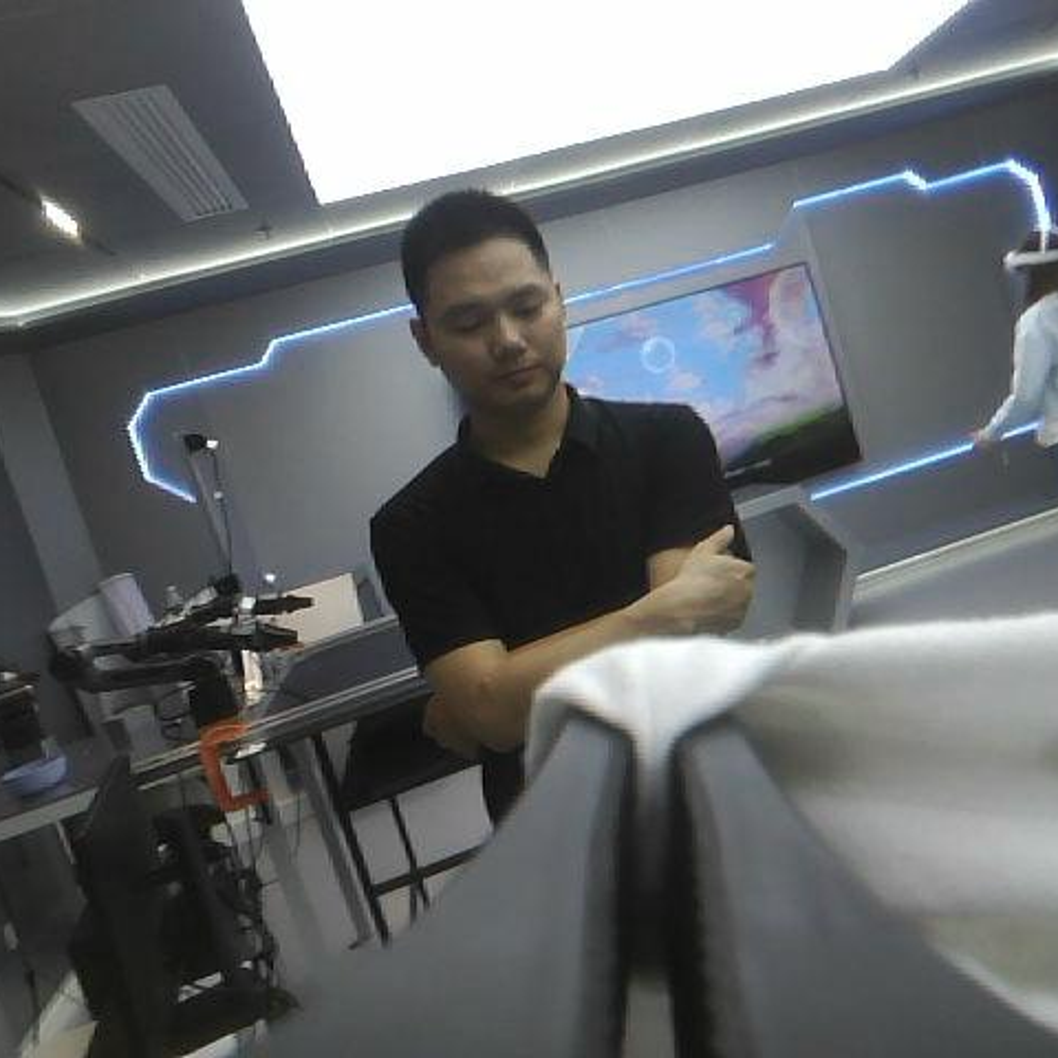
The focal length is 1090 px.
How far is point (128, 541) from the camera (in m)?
4.27
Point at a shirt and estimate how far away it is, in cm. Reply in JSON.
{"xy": [488, 549], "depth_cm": 114.7}
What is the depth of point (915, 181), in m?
4.96
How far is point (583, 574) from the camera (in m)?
1.16
